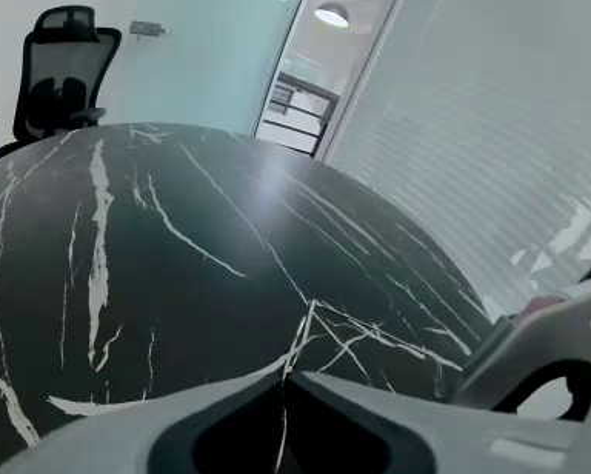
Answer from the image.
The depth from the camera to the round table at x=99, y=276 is 140 mm.
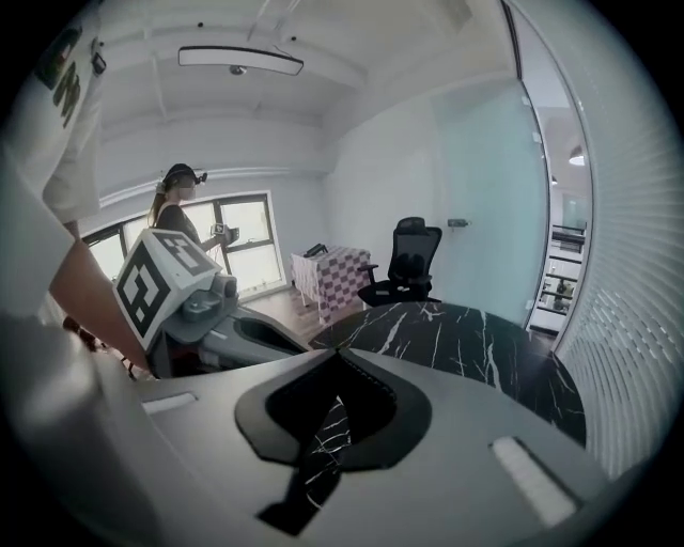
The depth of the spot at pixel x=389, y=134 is 1642 mm.
